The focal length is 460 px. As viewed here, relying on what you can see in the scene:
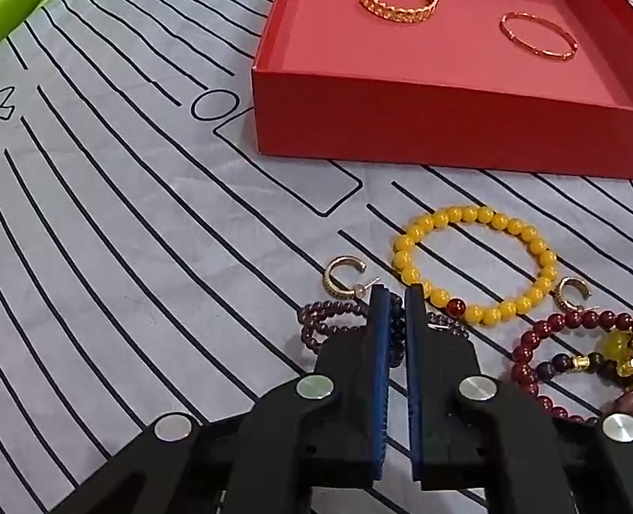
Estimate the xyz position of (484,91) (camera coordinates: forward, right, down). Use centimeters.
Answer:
(16.4, 6.5, -6.4)

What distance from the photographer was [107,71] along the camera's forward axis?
0.795ft

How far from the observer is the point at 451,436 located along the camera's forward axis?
2.82 inches

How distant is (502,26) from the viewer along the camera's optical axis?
0.277 metres

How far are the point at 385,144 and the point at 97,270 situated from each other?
0.136 meters

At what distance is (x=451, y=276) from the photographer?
18.2 cm

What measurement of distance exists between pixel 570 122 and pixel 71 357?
0.752ft

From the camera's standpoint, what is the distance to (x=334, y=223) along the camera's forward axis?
194 millimetres

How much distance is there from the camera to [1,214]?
18.8 centimetres

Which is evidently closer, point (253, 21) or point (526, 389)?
point (526, 389)

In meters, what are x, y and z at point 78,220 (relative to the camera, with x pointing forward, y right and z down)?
(0.189, -0.109, -0.012)

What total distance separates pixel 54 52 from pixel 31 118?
65mm

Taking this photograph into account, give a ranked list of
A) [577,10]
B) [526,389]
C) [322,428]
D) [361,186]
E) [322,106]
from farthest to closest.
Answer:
[577,10] → [361,186] → [322,106] → [526,389] → [322,428]

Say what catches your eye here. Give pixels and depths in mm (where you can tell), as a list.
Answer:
- yellow bead bracelet (475, 264)
- gold chain bangle (400, 0)
- dark purple bead bracelet (325, 318)
- red tray (547, 132): 181 mm
- thin red-gold bangle (539, 37)

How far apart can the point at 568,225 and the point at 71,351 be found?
22.3 centimetres

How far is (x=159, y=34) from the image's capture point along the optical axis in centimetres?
26.2

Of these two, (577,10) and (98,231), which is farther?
(577,10)

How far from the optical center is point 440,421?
7.4 centimetres
